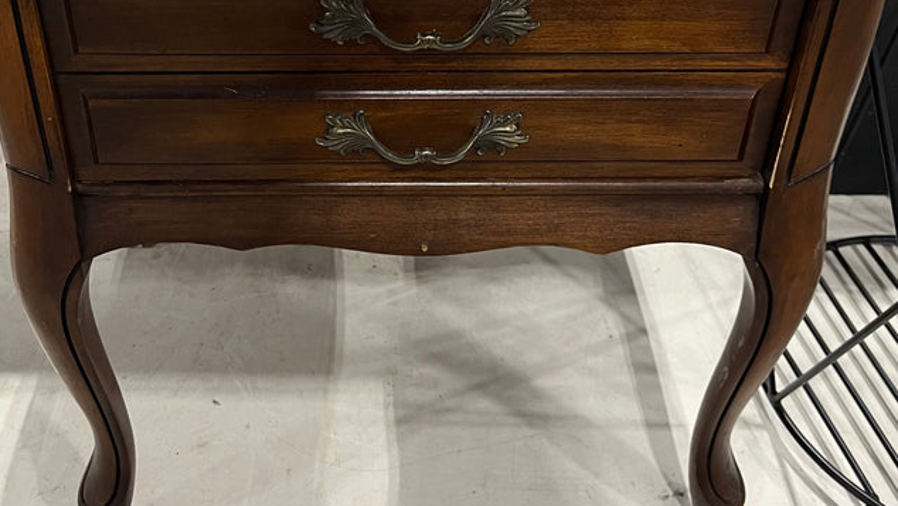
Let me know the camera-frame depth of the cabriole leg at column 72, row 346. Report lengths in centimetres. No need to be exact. 101 cm
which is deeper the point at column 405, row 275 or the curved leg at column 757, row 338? the point at column 405, row 275
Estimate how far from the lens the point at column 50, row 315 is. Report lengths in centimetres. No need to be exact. 98 cm
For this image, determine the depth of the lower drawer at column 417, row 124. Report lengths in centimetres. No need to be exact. 92 cm
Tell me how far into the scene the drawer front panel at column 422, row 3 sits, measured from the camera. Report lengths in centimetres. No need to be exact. 87 cm
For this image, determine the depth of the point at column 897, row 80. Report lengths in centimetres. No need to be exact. 137 cm
